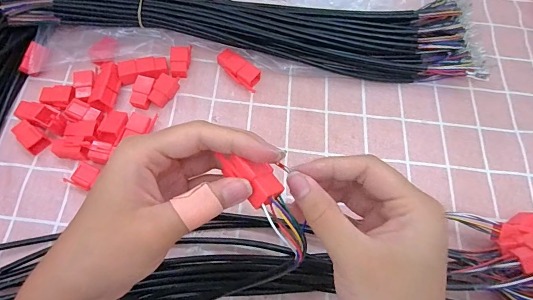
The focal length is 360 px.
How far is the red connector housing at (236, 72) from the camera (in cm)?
38.0
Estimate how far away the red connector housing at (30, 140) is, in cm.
33.5
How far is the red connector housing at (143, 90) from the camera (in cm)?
36.1
